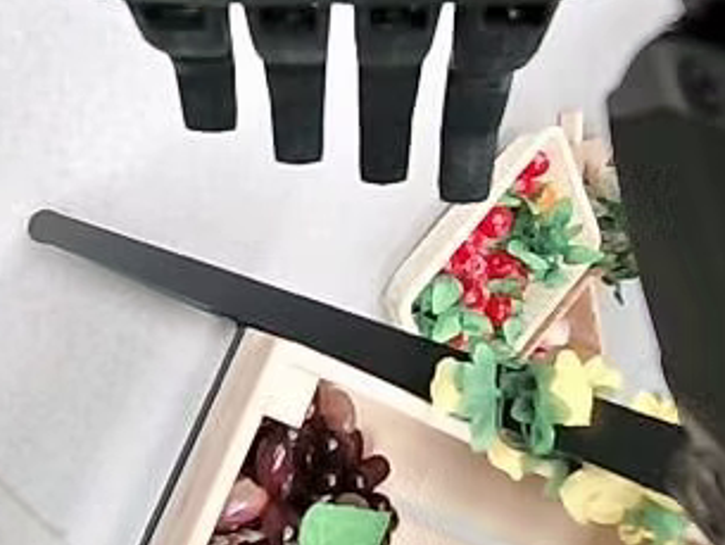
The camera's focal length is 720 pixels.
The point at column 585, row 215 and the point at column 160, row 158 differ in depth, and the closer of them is the point at column 160, row 158.
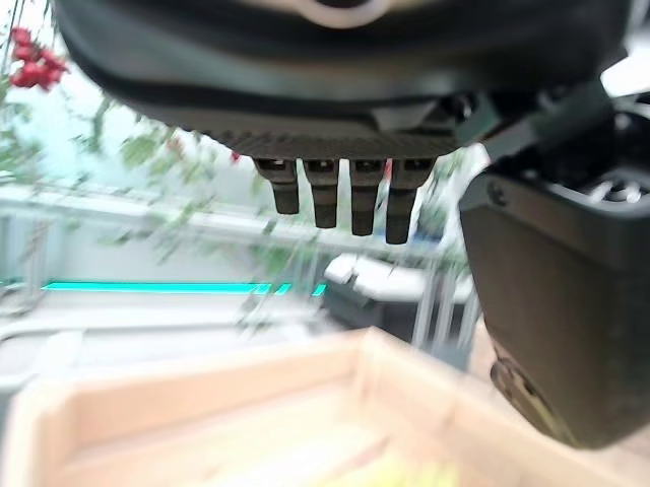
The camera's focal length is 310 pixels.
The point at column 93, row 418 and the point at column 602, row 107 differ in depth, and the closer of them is the point at column 602, row 107.
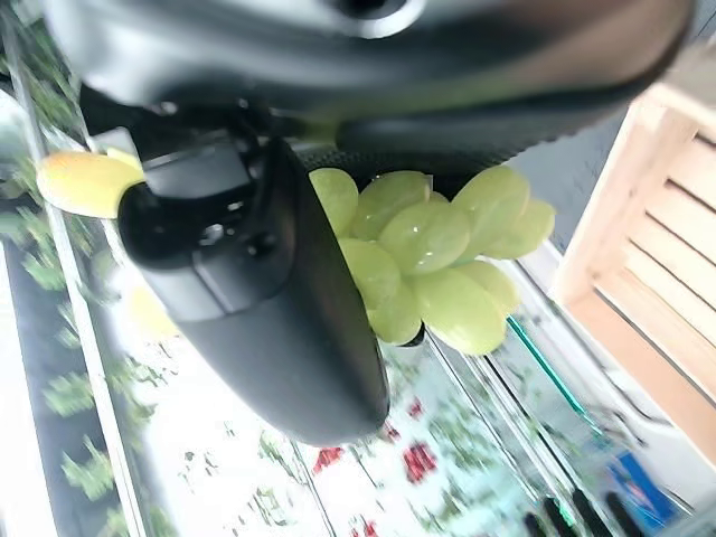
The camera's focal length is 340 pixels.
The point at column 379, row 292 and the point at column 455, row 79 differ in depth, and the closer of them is the point at column 455, row 79.
